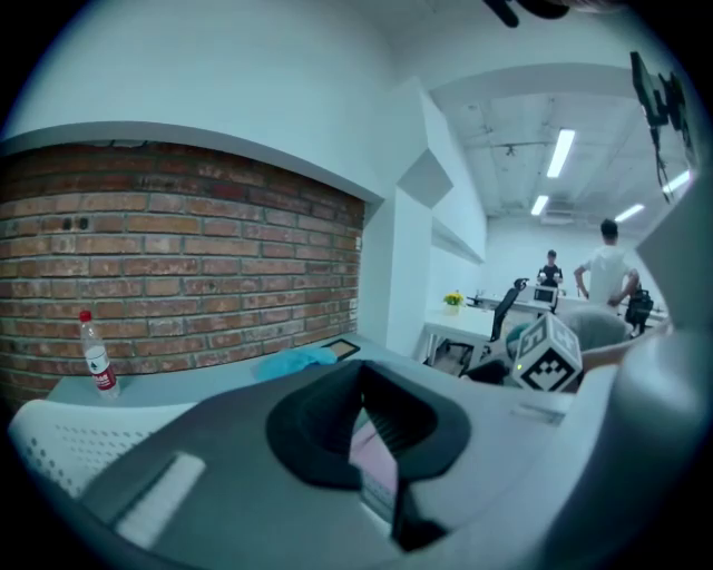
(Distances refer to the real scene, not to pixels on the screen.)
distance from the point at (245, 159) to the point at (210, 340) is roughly 23.5 inches
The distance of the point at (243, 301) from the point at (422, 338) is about 41.1 inches.
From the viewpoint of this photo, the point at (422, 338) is 41.6 inches away.
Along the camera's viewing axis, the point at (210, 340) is 16.1 inches out.
